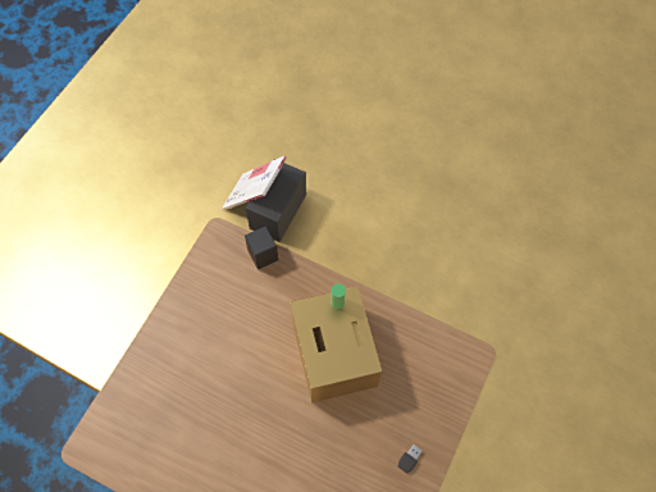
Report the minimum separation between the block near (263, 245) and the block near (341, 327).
7.8 cm
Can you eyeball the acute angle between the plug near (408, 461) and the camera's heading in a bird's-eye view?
35°
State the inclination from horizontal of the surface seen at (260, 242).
1°
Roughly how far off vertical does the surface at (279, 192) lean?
90°
